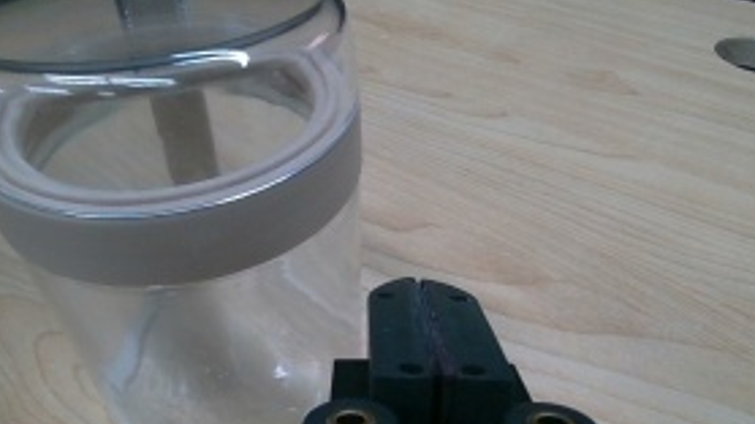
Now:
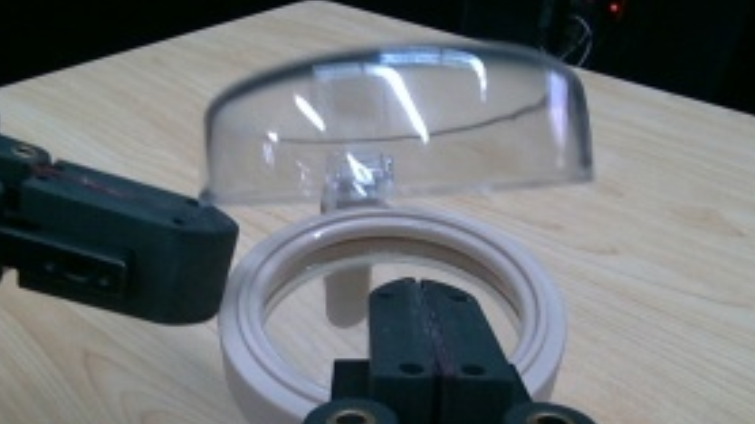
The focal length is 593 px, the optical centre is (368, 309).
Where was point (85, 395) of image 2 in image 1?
out of view
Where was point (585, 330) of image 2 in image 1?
[466, 189]
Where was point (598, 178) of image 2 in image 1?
[496, 47]
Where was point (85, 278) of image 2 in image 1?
moved
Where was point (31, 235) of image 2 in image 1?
moved
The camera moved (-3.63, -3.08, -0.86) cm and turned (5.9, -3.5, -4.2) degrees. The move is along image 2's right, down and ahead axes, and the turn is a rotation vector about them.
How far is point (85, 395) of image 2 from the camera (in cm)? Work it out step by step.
Match in image 1: out of view, so can't triangulate
Estimated depth ≈ 23.3 cm
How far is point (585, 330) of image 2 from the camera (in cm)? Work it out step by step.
Match in image 1: (466, 189)
Lens distortion: small
With the camera's turn undone = (466, 189) rotated by (-5.9, 3.5, 4.2) degrees = (508, 259)
Parallax in x = 508 - 585 = -77 px
Pixels from centre = 508 - 368 = 140 px
Depth = (focal length * move right - pixels from centre * move ahead) / parallax = (593 * (-3.63) - 140 * (-0.86)) / (-77) = (-2152.59 - (-120.4)) / (-77) = -2032.19 / (-77) = 26.4 cm
